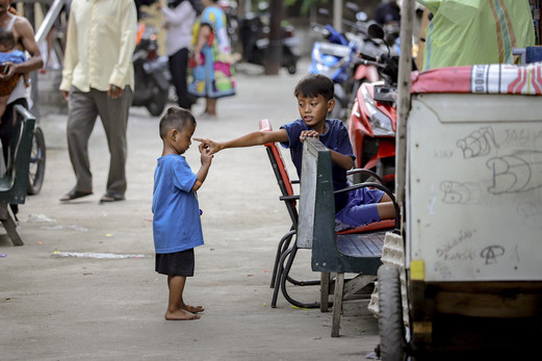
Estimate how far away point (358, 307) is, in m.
10.139
